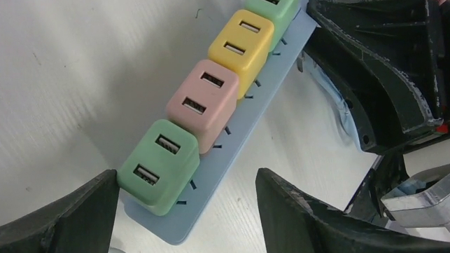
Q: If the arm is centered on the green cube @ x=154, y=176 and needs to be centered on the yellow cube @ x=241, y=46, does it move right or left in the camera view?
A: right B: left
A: A
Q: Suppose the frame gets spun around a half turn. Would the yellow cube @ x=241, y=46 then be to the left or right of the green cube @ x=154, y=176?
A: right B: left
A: B
